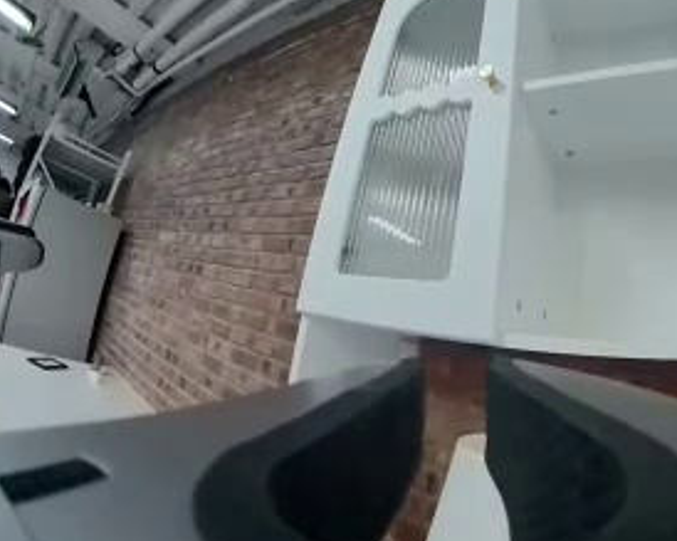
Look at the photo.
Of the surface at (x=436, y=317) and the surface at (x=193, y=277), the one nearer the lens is the surface at (x=436, y=317).
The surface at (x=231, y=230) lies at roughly 4.8 feet from the camera.
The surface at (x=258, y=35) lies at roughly 6.1 feet from the camera.
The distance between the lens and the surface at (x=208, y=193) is 5.5 feet.
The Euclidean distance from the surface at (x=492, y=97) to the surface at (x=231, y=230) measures 4.0 feet.
